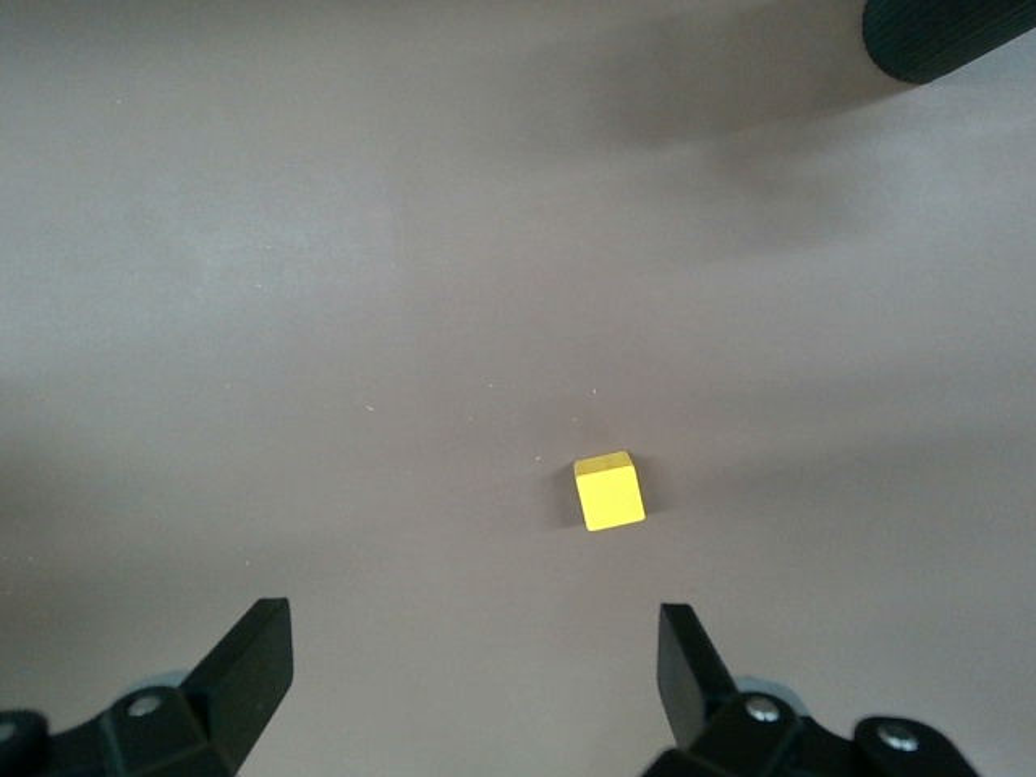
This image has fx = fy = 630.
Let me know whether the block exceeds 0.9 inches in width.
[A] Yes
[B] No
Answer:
[A]
